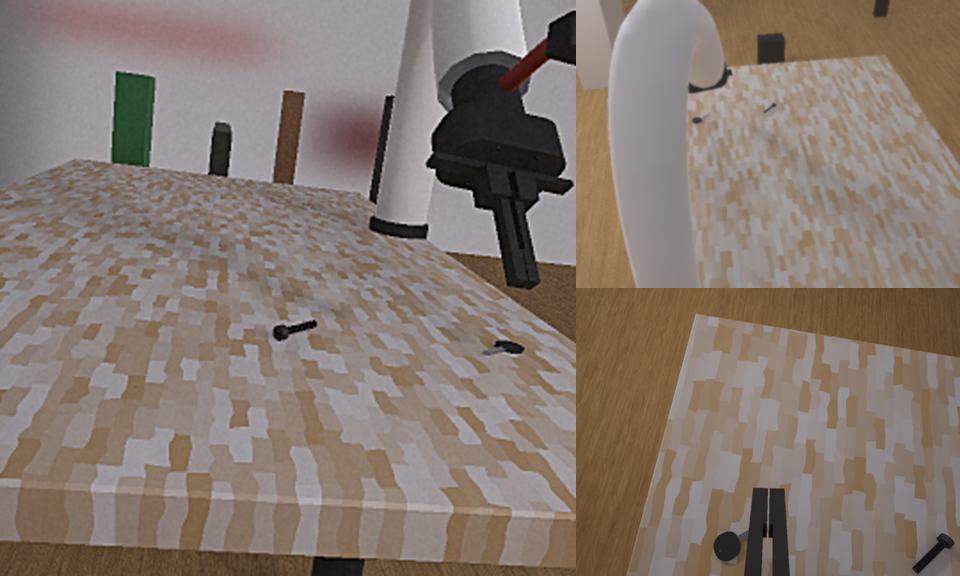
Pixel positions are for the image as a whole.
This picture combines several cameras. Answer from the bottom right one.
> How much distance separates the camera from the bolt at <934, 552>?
I'd estimate 19.5 cm.
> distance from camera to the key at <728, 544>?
I'd say 19.0 cm.
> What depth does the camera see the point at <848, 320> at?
Approximately 121.1 cm.
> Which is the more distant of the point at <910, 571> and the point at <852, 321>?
The point at <852, 321> is the more distant one.
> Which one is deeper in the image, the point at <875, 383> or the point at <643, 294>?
The point at <643, 294> is deeper.
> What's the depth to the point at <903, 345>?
Roughly 119.6 cm from the viewpoint.
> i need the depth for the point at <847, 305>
Approximately 123.6 cm.
